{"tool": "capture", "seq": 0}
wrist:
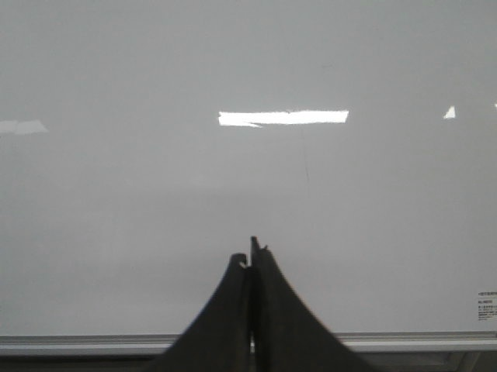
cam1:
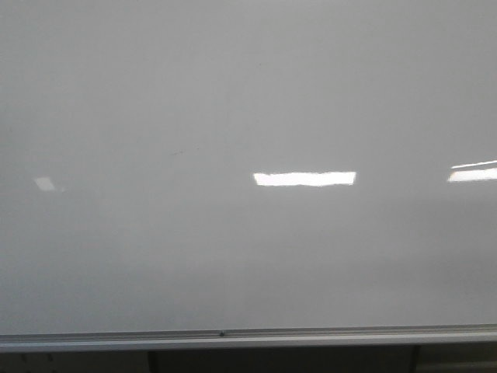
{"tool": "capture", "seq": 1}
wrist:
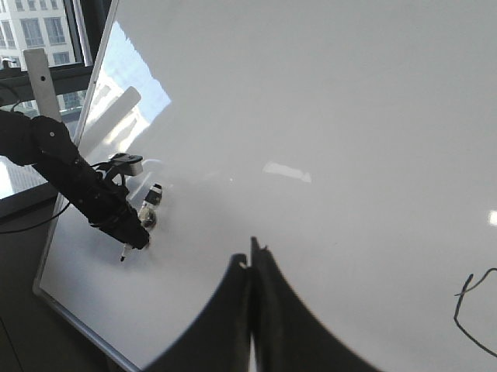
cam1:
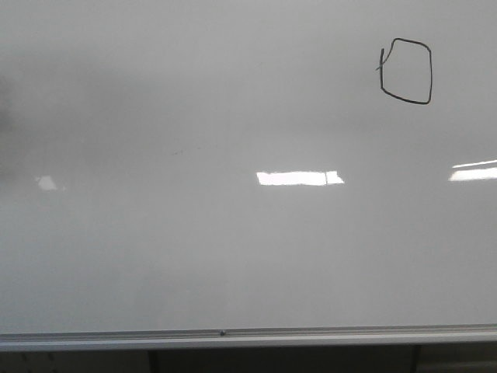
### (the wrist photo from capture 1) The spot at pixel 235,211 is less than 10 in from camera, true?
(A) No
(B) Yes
A

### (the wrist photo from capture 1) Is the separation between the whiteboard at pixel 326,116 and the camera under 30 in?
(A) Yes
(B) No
A

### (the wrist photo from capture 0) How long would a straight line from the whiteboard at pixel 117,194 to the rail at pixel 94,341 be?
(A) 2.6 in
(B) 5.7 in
B

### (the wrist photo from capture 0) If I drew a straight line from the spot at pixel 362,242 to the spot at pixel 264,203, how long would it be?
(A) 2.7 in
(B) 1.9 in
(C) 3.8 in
C

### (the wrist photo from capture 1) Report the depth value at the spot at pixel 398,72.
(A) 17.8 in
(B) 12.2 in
A

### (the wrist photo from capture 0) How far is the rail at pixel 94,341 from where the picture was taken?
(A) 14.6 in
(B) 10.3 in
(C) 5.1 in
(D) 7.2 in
A

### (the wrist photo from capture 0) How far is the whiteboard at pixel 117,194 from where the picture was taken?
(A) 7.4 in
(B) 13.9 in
B

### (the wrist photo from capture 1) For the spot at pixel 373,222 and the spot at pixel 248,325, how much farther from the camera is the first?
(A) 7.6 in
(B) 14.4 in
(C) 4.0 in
B

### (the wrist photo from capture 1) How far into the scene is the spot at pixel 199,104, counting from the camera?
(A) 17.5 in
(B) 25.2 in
B

